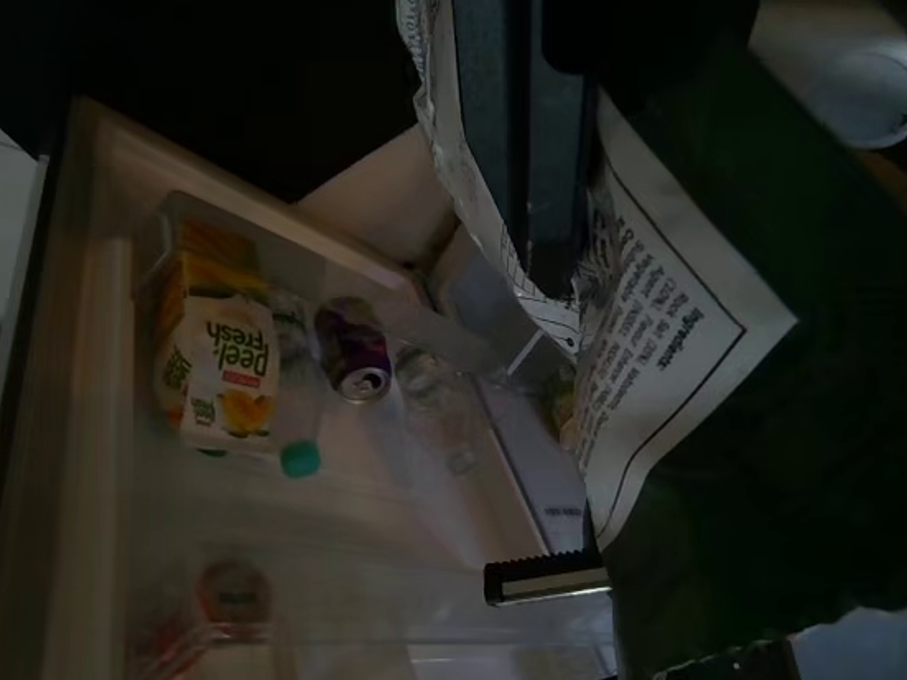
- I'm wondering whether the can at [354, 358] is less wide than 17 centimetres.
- yes
